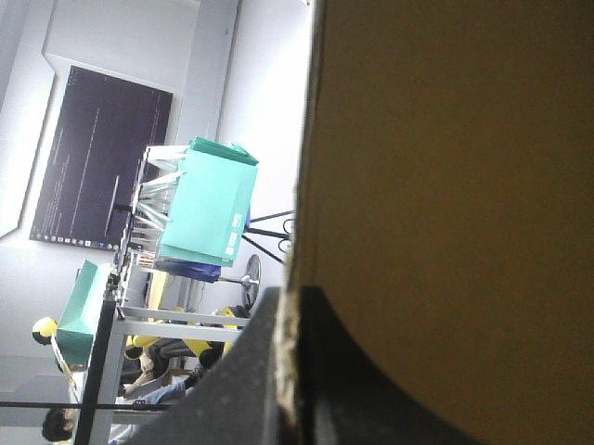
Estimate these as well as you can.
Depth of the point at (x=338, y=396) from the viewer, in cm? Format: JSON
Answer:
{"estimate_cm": 7.0}
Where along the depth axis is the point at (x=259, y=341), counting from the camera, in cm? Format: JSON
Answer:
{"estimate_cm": 8.8}
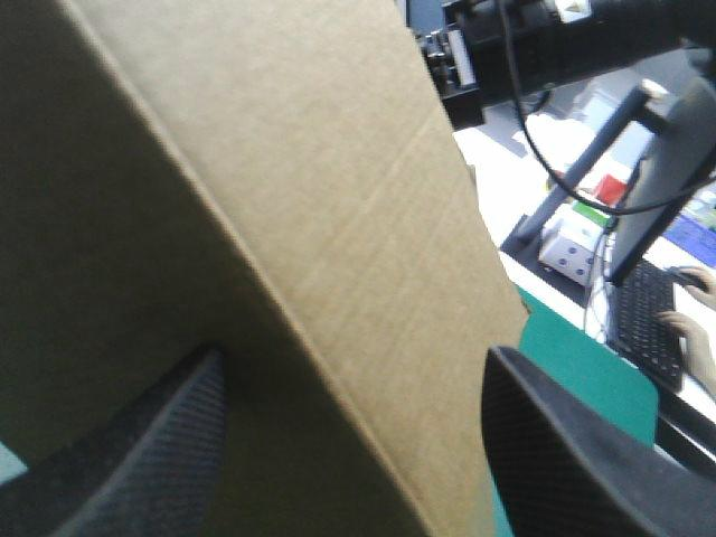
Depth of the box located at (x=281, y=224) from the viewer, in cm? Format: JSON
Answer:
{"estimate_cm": 11.9}
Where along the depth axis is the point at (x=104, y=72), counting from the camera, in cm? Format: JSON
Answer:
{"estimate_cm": 9.5}
